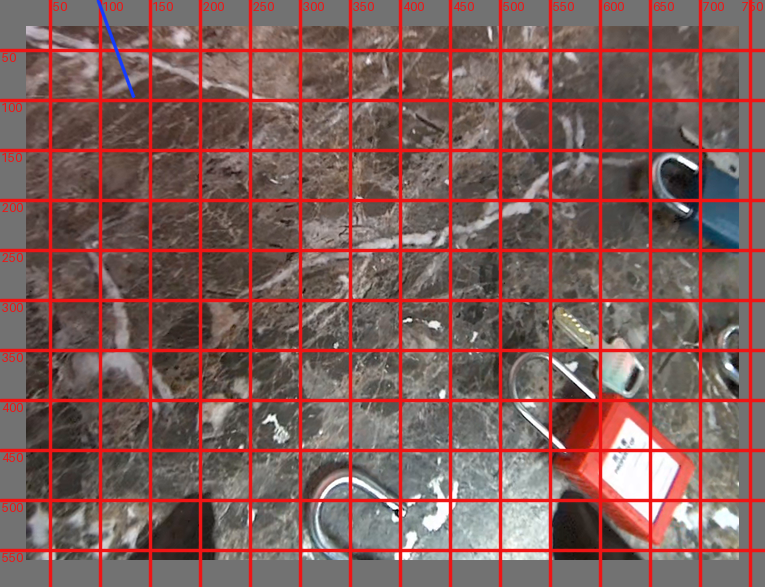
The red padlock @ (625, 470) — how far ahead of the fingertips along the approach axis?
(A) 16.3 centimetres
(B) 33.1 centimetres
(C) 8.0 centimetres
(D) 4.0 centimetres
C
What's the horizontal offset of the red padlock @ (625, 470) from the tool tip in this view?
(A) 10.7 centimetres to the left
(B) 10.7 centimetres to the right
B
